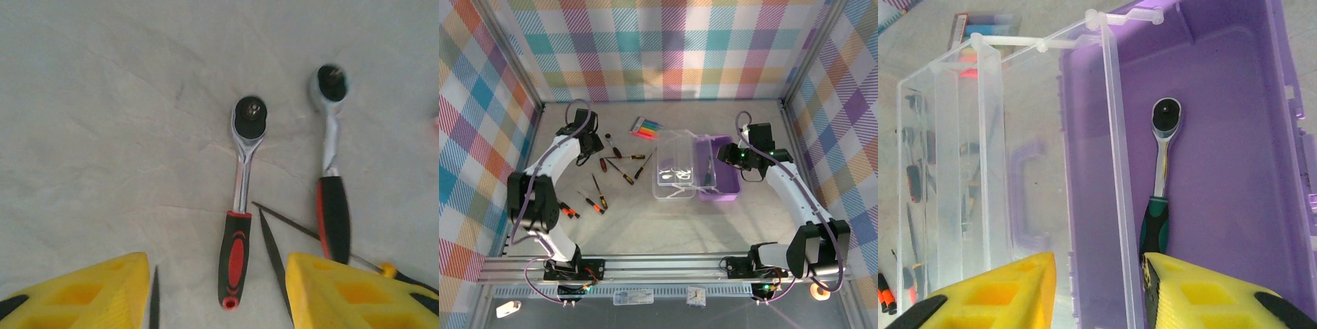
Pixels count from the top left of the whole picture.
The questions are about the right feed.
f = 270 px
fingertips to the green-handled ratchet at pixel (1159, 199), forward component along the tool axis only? roughly 13.2 centimetres
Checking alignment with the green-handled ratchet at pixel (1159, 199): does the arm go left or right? right
